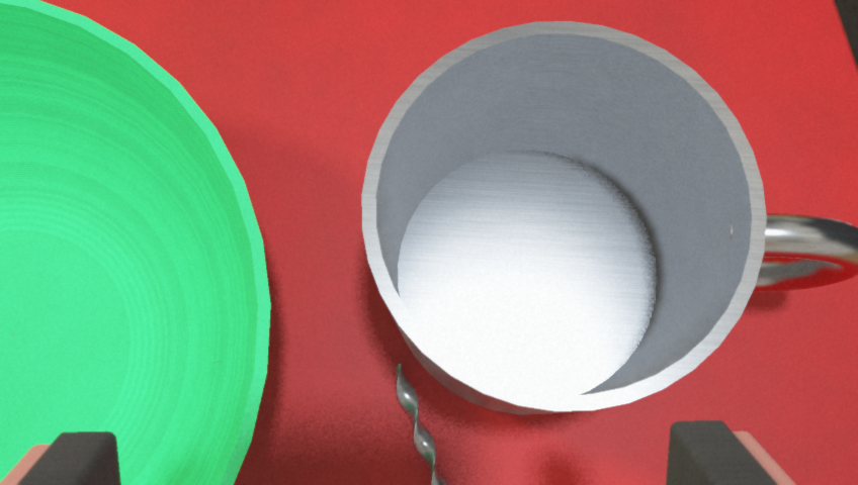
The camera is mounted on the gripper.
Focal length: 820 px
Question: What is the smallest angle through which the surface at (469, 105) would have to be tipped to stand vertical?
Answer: ~0 deg

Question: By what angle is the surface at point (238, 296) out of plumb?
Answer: ~33 deg

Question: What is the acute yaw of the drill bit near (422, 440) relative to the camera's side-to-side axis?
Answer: ~69 deg

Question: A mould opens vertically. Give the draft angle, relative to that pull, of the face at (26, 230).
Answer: ~83 deg

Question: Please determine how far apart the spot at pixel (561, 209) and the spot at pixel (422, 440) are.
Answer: ~3.2 inches

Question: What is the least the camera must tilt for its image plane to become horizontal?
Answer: ~12 deg

